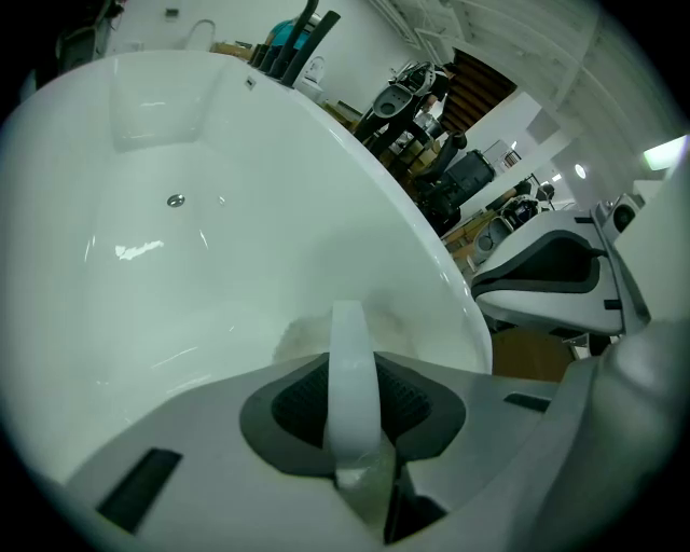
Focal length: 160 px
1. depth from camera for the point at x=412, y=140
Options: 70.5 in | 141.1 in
70.5 in
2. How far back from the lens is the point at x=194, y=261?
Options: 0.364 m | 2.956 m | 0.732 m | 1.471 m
0.364 m
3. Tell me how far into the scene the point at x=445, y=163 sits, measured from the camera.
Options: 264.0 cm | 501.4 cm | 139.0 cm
139.0 cm
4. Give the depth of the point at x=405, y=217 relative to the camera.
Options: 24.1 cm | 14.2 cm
14.2 cm
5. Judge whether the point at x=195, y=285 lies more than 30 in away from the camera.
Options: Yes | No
No
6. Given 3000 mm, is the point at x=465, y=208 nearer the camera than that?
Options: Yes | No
Yes
